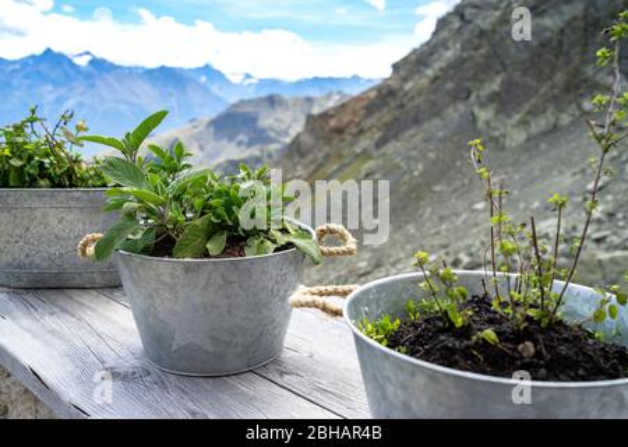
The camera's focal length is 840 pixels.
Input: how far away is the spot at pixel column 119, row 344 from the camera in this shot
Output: approx. 1.118 metres
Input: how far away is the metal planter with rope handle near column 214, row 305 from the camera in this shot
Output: approx. 0.971 metres
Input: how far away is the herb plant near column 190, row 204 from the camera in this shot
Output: approx. 1.068 metres
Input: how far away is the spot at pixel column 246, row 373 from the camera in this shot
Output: approx. 1.028 metres
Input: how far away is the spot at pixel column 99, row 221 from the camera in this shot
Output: approx. 1.292 metres
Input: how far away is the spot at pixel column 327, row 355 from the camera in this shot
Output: approx. 1.091 metres
